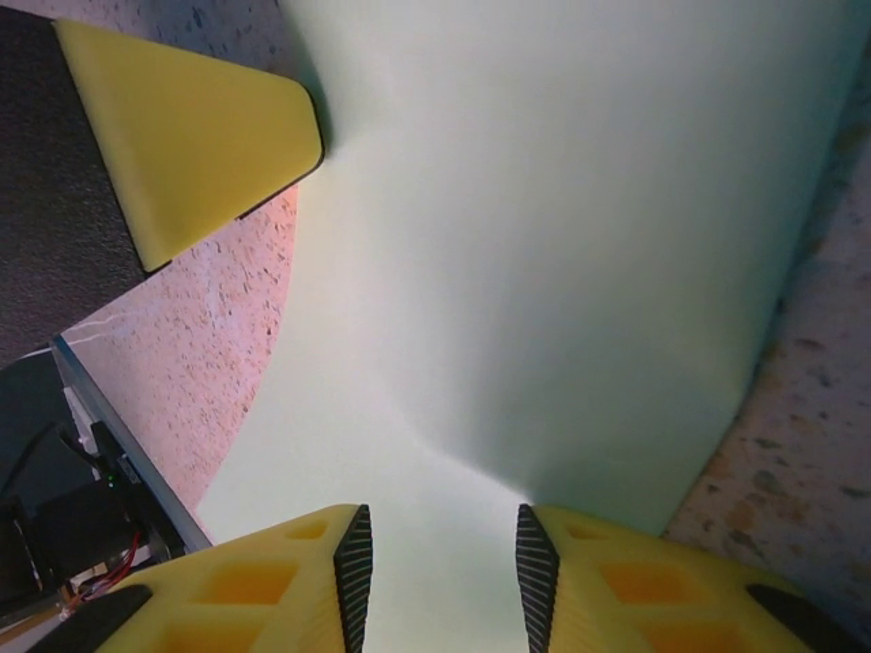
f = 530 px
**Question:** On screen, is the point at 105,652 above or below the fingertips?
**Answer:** below

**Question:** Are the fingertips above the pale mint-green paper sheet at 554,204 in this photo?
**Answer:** no

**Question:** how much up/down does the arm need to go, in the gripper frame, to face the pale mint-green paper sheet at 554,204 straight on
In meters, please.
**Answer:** 0.056 m up

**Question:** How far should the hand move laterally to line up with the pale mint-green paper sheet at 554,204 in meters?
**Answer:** 0.014 m to the right

